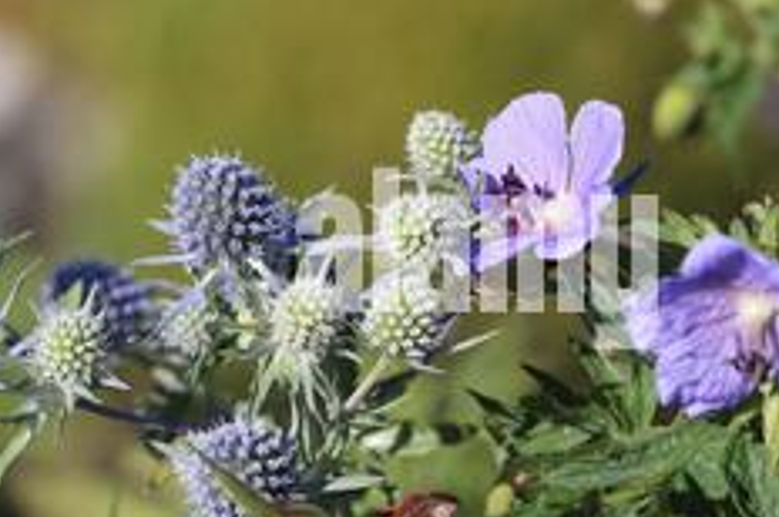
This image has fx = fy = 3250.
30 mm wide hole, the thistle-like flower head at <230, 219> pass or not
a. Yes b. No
a
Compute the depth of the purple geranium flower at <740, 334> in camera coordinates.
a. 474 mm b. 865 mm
a
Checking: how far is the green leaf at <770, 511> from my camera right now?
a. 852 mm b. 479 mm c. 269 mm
b
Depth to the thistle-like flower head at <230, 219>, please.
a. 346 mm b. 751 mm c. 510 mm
c
